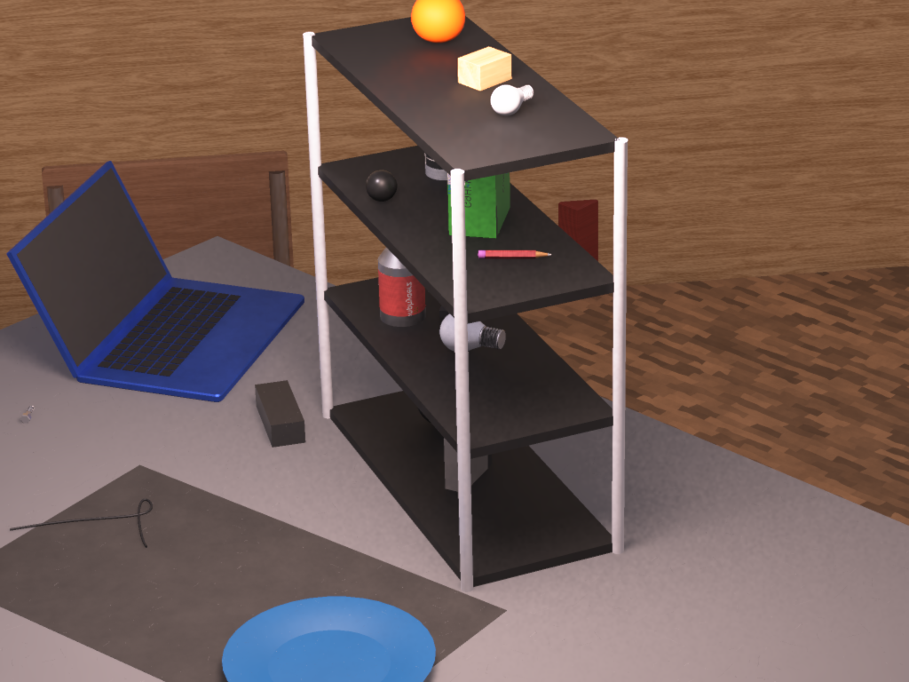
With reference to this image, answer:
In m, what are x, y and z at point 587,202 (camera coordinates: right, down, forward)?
(0.294, -0.307, 5.882)

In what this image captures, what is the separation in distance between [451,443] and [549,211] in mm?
2730

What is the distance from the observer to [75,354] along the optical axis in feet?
12.322

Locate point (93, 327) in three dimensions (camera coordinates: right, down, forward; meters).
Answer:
(-0.518, -0.020, 3.813)

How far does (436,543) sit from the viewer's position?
10.935 feet

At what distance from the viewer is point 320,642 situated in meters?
3.154

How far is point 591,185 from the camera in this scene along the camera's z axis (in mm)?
5878

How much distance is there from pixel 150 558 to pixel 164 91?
2.470 metres

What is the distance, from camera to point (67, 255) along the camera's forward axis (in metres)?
3.803

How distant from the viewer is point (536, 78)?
3.246m

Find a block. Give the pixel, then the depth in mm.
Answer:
(280,414), 3591 mm

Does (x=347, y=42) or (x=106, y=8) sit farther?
(x=106, y=8)

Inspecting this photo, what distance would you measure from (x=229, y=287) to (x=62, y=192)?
0.674 m

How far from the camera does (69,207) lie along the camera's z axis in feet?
12.598

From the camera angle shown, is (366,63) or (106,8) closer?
(366,63)

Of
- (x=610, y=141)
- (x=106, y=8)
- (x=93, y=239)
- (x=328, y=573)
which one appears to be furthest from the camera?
(x=106, y=8)

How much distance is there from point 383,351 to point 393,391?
31.8cm

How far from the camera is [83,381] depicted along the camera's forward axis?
3750mm
